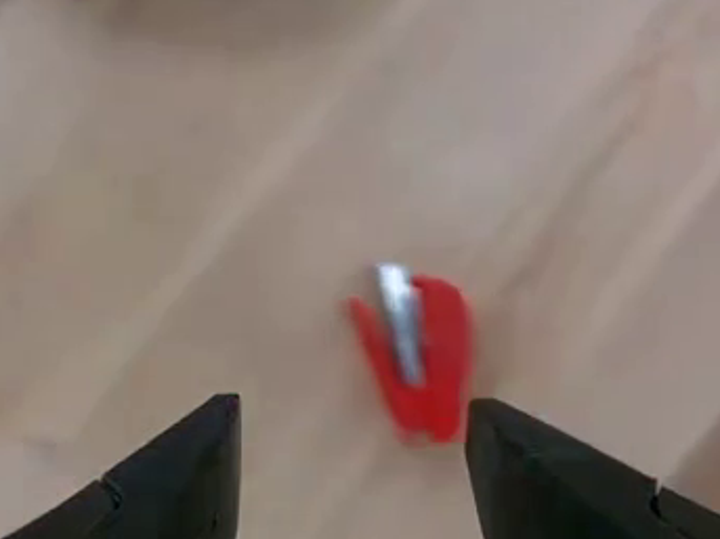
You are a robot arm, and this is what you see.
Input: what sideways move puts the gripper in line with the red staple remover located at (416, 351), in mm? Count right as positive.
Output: +18
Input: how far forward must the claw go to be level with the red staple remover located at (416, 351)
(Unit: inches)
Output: 2.0
